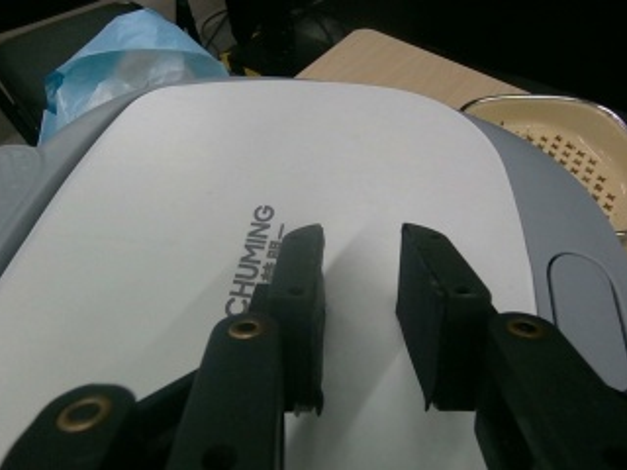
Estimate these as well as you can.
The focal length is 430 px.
What distance is the latch @ [592, 314] from the camera at? Answer in millimeters. Roughly is fine. Write numbers in words.
=> One hundred eighteen millimetres
I'd like to know which is nearer the camera: the surface at [110, 26] or the surface at [12, 65].
=> The surface at [110, 26]
Check whether the surface at [578, 312] lies at a greater depth than the surface at [584, 32]. (yes/no)
=> No
